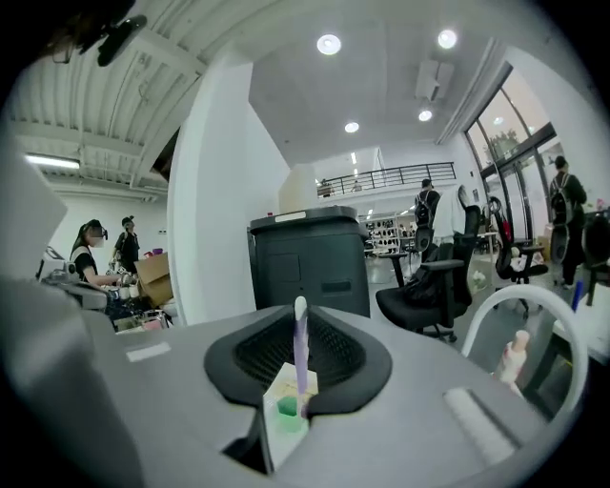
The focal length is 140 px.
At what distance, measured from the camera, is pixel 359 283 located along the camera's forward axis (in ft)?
1.873

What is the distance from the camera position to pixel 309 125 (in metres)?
4.362

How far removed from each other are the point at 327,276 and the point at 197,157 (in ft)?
2.228

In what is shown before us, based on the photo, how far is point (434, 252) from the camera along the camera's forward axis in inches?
31.29

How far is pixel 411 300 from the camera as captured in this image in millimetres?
726

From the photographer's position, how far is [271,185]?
2.492 meters

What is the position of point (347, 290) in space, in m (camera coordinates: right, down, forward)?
(0.175, 0.208, 0.564)

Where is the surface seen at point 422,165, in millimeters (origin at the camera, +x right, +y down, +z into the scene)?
(4533, -2872, 4265)

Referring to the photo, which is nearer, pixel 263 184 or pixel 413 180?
pixel 263 184

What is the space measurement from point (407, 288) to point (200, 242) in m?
1.149

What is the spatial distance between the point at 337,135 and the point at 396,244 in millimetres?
4695

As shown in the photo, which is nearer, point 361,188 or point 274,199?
point 274,199

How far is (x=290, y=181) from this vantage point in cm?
203.4

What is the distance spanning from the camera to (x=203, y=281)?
40.6cm

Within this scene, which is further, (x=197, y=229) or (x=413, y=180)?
(x=413, y=180)

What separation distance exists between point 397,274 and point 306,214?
0.997 m

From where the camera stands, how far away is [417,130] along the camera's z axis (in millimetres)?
3903

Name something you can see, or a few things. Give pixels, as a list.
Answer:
- toothbrush [299, 358]
